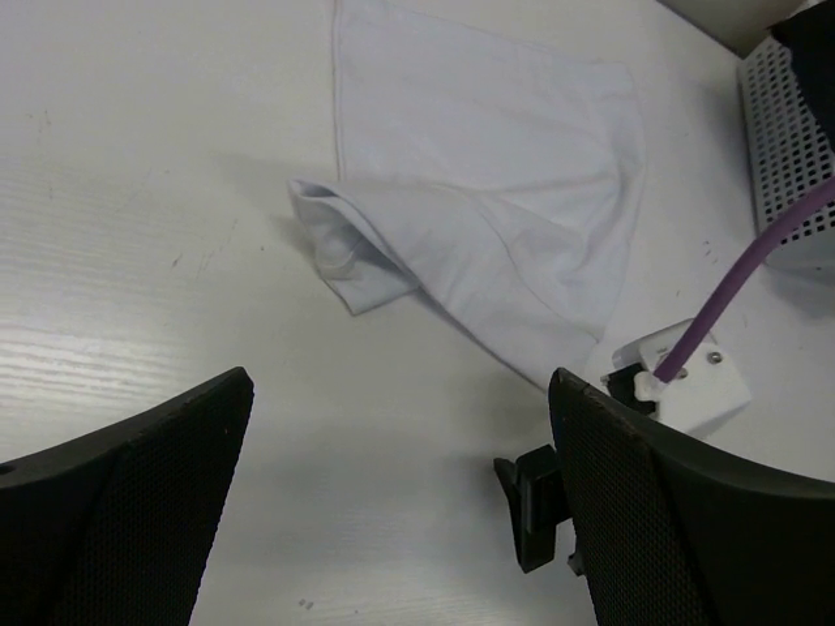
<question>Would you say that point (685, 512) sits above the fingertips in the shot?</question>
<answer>no</answer>
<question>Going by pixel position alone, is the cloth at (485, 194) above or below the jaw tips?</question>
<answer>above</answer>
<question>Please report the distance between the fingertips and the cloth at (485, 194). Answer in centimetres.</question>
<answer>28.8 cm</answer>
